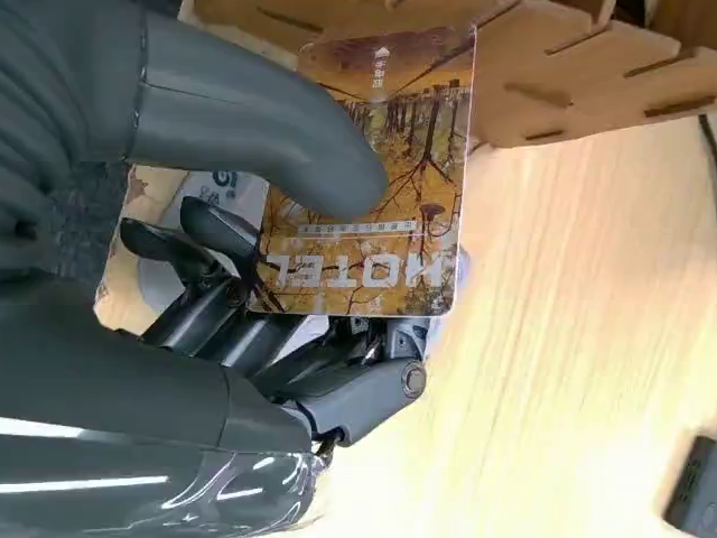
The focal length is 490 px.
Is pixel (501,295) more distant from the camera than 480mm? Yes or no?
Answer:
No
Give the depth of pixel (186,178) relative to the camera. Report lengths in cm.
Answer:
18.9cm from the camera.
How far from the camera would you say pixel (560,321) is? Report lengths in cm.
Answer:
It's 28.0cm away.
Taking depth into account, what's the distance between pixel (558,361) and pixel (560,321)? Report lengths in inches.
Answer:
Around 1.0in, point to point.
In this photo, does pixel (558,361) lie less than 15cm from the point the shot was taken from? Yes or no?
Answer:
No
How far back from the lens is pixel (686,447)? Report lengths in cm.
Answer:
It's about 35.3cm away.
